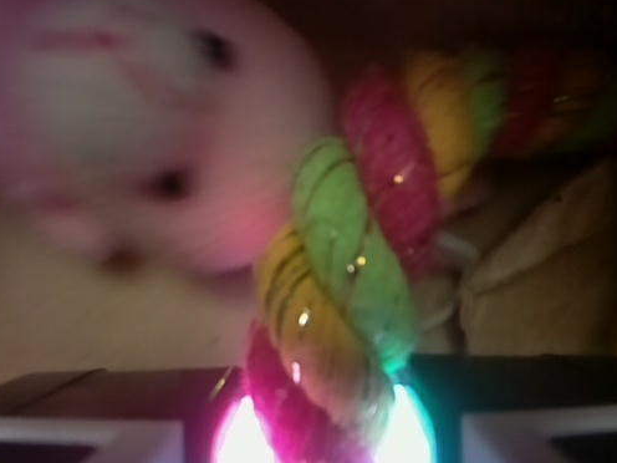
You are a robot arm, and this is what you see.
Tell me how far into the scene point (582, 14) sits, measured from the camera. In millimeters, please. 71 millimeters
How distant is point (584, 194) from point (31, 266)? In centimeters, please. 9.7 centimeters
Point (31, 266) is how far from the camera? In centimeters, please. 7.4 centimeters
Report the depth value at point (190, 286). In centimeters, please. 7.8 centimeters
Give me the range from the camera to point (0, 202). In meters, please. 0.075 meters
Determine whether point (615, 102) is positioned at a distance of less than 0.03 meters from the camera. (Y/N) N
